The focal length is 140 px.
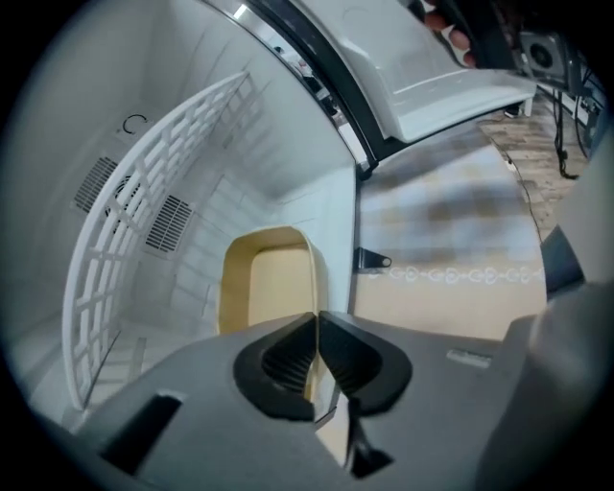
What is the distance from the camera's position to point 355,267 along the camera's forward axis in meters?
0.201

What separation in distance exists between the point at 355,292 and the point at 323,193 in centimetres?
17.1

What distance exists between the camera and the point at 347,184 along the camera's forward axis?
21.8 cm

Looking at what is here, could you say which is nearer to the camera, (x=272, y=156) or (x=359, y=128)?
(x=359, y=128)

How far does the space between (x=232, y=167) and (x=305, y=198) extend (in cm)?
17.3

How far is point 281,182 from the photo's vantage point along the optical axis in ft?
1.005

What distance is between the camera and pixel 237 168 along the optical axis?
27.1 cm

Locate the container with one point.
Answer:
(272, 289)

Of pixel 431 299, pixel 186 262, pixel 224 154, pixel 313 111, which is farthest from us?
pixel 224 154

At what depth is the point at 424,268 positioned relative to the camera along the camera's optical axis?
0.500 feet

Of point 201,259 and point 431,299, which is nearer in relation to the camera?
point 431,299

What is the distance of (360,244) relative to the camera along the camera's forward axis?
0.221m

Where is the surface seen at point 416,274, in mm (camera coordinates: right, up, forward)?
(135, -38, 156)

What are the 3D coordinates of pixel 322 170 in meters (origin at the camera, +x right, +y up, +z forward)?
(0.026, 0.142, 0.258)

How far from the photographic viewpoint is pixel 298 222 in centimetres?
25.4

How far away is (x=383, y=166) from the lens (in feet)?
0.815

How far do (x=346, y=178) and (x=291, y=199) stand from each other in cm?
12.7

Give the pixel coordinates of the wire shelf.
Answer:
[145, 221]

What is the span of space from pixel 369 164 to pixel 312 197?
0.125m
